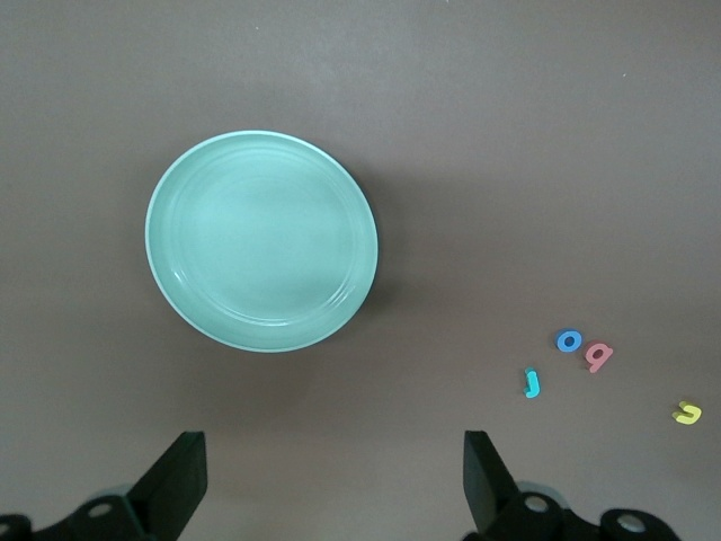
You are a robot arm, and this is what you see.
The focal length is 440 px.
How far away from the viewer does the surface at column 67, row 159 sit?
(A) 37 centimeters
(B) 60 centimeters
(C) 23 centimeters
(D) 14 centimeters
Answer:
A
Pick the nearer of the surface at column 525, row 521 and the surface at column 562, row 170.
(A) the surface at column 562, row 170
(B) the surface at column 525, row 521
Answer:
B
What's the distance to the surface at column 463, row 210 from the camera position?
(A) 40 centimeters
(B) 27 centimeters
Answer:
A
If you measured from the camera, would the surface at column 152, row 233 or the surface at column 659, row 333 be closer?
(A) the surface at column 152, row 233
(B) the surface at column 659, row 333
Answer:
A
